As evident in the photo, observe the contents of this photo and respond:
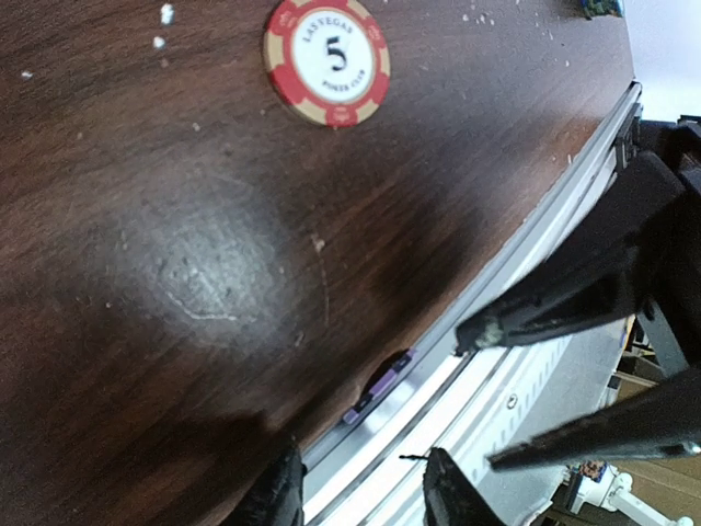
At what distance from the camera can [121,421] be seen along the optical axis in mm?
70

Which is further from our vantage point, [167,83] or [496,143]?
[496,143]

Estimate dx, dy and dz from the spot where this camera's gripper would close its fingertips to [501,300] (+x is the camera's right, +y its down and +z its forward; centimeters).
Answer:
(3.7, -4.6, 0.3)

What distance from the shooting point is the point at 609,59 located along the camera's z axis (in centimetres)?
28.7

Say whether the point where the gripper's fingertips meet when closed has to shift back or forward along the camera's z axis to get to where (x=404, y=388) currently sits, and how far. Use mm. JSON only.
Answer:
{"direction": "forward", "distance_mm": 43}

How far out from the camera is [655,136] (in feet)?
1.095

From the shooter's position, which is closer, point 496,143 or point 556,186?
point 496,143

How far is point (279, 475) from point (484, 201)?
0.129 metres

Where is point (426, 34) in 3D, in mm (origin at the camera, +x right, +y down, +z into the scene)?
(23, -83, 109)

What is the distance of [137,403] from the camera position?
0.236ft

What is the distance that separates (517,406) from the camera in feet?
0.714

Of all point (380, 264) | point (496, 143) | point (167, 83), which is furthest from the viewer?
point (496, 143)

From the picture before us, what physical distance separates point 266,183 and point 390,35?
6.3 centimetres

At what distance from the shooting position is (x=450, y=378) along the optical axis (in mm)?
157

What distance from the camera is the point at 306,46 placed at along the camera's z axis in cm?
8.0

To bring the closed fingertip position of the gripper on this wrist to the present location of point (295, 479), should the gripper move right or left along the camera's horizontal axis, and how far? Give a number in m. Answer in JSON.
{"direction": "left", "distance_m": 0.018}

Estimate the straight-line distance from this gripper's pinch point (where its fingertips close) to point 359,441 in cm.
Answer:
3.4

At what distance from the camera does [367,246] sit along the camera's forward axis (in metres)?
0.110

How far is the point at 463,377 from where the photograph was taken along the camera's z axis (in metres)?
0.165

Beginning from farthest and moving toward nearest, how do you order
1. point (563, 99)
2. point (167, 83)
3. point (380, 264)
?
1. point (563, 99)
2. point (380, 264)
3. point (167, 83)

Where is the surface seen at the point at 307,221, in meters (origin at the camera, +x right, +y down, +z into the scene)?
(-0.014, -0.014, 0.094)

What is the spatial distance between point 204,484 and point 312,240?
77 mm

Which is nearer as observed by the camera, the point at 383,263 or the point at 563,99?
the point at 383,263

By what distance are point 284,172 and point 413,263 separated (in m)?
0.058

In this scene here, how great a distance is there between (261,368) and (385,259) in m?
0.051

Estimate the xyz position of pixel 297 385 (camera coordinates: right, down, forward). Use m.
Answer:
(-0.018, 0.032, 0.103)

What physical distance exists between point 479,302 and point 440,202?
0.187 feet
